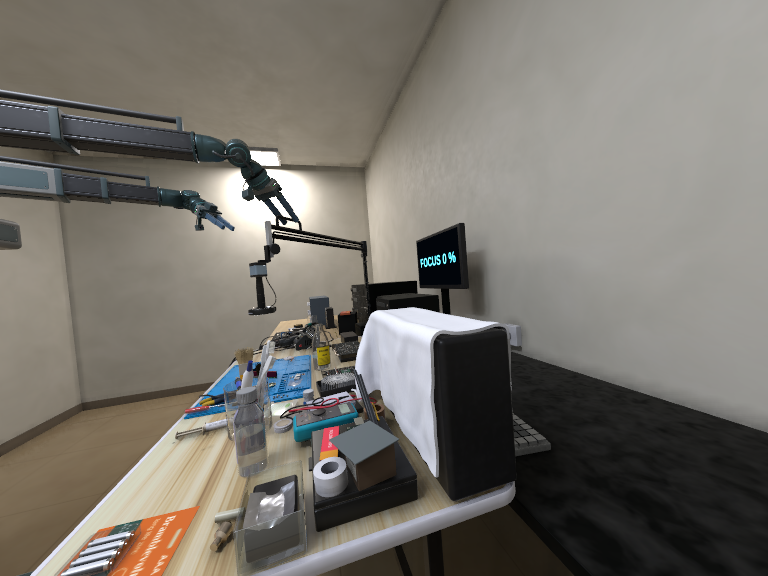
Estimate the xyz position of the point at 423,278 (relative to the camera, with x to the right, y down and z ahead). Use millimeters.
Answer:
(230, -55, 1565)

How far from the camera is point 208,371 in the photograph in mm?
2957

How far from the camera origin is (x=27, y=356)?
2191 millimetres

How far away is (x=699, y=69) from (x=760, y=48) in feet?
0.27

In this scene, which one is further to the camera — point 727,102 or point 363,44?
point 363,44

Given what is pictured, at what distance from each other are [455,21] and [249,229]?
8.647 ft

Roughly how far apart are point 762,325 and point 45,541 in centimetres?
258.1

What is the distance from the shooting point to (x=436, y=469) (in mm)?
354

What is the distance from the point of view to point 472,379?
353 millimetres

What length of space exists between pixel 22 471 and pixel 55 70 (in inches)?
100.44

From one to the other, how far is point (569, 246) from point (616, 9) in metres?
0.62

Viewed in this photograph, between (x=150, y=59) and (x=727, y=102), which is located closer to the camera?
(x=727, y=102)

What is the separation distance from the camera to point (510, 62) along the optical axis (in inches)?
41.36

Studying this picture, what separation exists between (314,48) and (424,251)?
143.1cm

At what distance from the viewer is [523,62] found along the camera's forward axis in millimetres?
993

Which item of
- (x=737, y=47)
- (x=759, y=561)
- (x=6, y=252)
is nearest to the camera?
(x=759, y=561)

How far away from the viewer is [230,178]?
3.01 meters

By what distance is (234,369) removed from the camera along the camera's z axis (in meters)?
1.02

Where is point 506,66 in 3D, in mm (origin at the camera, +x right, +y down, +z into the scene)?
(488, -882, 1071)

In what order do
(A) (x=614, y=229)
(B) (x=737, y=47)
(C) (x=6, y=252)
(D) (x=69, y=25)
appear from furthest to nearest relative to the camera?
(C) (x=6, y=252)
(D) (x=69, y=25)
(A) (x=614, y=229)
(B) (x=737, y=47)

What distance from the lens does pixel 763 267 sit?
1.682 ft

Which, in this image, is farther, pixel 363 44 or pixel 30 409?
pixel 30 409

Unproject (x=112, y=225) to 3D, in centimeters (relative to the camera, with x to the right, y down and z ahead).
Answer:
(-274.0, -63.1, 271.4)
